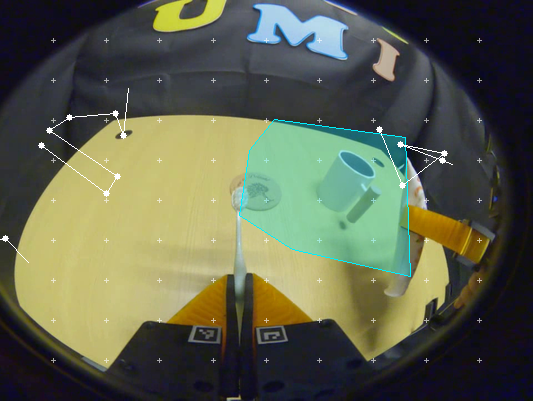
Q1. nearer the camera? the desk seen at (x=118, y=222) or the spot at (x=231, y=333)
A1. spot at (x=231, y=333)

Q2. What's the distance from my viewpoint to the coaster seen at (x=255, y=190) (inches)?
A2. 12.9

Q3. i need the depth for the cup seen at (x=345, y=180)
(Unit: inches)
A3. 11.5

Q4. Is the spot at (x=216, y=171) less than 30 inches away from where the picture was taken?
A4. yes

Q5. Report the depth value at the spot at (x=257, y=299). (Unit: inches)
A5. 4.0

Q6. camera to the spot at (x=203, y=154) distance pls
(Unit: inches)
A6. 14.9

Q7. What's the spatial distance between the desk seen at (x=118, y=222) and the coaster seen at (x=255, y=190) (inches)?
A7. 10.0

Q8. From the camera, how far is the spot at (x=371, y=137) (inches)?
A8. 31.2

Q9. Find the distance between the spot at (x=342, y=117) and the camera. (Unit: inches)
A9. 28.2

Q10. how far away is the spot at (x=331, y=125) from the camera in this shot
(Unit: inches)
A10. 29.9

